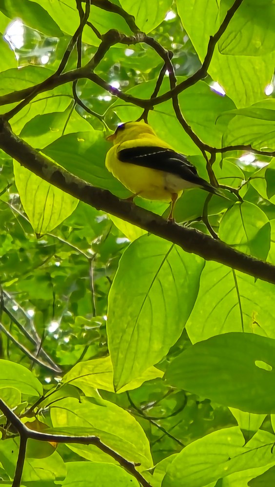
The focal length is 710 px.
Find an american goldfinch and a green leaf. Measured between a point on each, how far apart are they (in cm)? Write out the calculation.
American goldfinch: pixel (151, 164), depth ~ 63.9 cm
Green leaf: pixel (149, 304), depth ~ 49.4 cm
Gap in the image plane ~ 11.4 cm
Depth gap = 63.9 - 49.4 = 14.5 cm
Total distance = sqrt(gap in the image plane**2 + depth gap**2) = sqrt(11.4**2 + 14.5**2) = 18.4 cm
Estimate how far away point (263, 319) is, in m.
0.510
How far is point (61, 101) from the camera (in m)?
0.590
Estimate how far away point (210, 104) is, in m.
0.543
